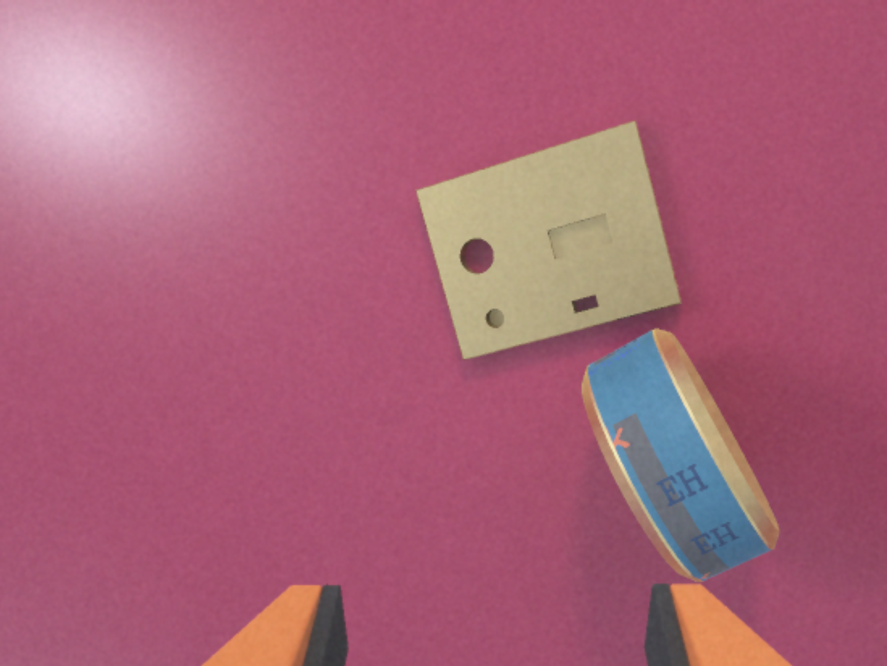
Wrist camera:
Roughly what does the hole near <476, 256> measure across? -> Approximately 1.4 centimetres.
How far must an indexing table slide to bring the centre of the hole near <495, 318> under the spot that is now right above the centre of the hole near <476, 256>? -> Approximately 2.6 centimetres.
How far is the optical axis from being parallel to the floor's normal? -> Approximately 17 degrees.
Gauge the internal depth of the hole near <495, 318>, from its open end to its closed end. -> Approximately 0.7 centimetres.
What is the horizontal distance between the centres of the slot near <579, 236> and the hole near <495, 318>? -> Approximately 4.7 centimetres.
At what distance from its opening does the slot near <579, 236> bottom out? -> Approximately 0.3 centimetres.
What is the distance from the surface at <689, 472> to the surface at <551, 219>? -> Approximately 12.2 centimetres.
